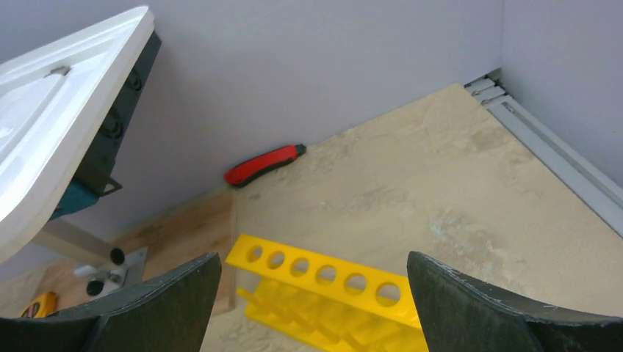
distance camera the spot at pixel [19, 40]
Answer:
38.9 centimetres
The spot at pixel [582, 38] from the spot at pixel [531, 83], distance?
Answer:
12.1 centimetres
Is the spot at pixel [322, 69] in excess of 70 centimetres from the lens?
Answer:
Nope
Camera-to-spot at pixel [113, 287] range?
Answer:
50.5 centimetres
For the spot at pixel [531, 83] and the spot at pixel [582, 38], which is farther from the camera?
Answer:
The spot at pixel [531, 83]
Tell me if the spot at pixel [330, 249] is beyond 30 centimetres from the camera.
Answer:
Yep
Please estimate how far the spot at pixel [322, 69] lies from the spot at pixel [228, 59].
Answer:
14.1 centimetres
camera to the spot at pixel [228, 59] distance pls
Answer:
46.0 centimetres
